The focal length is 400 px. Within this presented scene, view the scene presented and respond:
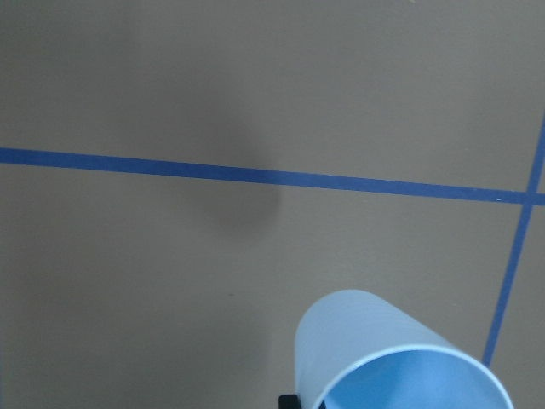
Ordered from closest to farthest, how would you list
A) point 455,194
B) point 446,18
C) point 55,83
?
point 55,83 < point 446,18 < point 455,194

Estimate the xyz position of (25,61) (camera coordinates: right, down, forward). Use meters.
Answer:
(-0.155, -0.091, 0.247)

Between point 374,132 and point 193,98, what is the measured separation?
0.133 m

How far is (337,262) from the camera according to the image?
0.313 m

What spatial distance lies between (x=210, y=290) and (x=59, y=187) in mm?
129

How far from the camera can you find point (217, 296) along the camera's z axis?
30.3 cm

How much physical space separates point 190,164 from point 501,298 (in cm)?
28.9

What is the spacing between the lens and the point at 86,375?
0.301 m

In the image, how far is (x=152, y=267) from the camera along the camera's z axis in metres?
0.290

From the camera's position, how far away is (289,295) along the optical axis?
31.3 cm

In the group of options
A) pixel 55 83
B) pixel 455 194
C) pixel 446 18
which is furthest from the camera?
pixel 455 194

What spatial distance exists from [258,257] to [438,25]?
214 mm

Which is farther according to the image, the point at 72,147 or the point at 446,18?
the point at 446,18

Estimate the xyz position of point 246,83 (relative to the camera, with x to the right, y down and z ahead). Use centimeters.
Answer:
(-1.8, -8.4, 27.2)

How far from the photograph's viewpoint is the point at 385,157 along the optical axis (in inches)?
11.79

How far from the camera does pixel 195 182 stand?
0.281 m

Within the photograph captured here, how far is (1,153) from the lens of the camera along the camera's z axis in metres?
0.257

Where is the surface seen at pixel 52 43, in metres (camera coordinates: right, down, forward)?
(-0.138, -0.103, 0.248)

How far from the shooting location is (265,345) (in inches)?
12.56

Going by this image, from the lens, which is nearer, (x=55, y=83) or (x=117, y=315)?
(x=55, y=83)

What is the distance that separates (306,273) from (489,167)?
169 millimetres

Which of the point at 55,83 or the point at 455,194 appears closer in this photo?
the point at 55,83

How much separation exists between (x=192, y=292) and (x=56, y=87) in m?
0.169
